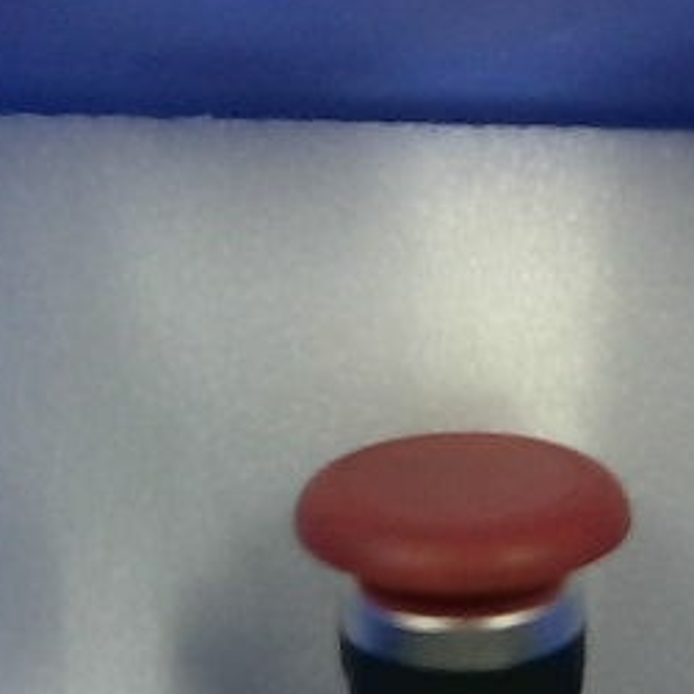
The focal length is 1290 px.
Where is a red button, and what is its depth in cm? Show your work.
Position in the image: (449, 521)
Edges: (297, 522), (629, 522)
Size in pixels = 629 − 297 = 332 px
Actual size ≈ 3.8 cm
Depth = focal length × actual size ÷ size in pixels = 1290 × 3.8 ÷ 332 = 14.8 cm
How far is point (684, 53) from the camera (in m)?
0.148
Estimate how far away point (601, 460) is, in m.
0.170
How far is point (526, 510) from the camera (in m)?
0.142
